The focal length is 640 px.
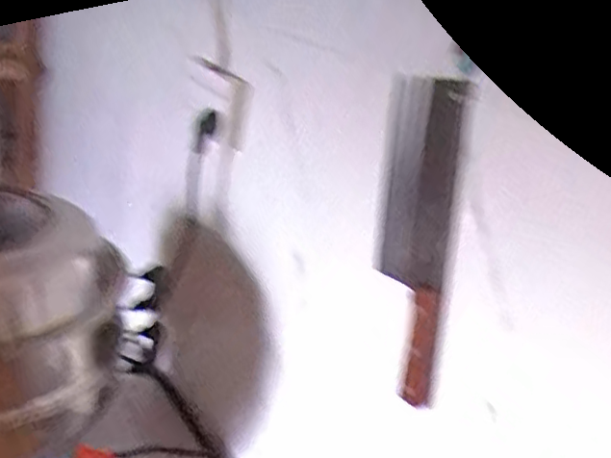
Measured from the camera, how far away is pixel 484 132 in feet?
1.730

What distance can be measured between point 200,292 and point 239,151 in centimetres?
24.7

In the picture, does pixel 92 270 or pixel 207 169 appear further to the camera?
pixel 207 169

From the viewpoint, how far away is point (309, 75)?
2.399ft

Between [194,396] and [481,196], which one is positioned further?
[194,396]

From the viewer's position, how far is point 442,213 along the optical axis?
57.0cm

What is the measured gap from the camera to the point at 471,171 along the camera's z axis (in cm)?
53.9

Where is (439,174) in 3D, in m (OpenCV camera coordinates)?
(0.119, -0.048, 0.566)

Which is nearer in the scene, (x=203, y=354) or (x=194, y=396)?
(x=194, y=396)

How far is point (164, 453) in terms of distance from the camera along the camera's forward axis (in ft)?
3.030

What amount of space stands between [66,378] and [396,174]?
0.431 meters

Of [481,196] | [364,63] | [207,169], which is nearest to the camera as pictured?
[481,196]

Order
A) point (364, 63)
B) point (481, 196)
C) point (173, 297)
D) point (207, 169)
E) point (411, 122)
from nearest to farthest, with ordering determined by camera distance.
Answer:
point (481, 196)
point (411, 122)
point (364, 63)
point (207, 169)
point (173, 297)

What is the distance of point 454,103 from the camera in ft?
1.772

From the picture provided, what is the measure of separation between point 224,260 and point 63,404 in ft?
1.035

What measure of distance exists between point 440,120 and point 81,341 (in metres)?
0.460

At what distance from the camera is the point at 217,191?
0.873 m

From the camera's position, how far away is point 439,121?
0.561 meters

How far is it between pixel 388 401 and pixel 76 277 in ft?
1.403

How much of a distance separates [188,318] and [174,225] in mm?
157

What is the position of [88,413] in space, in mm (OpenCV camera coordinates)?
(-264, 224, 777)

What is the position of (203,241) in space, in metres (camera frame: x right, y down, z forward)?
(-0.148, 0.019, 0.928)

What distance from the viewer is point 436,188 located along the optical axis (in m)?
0.570
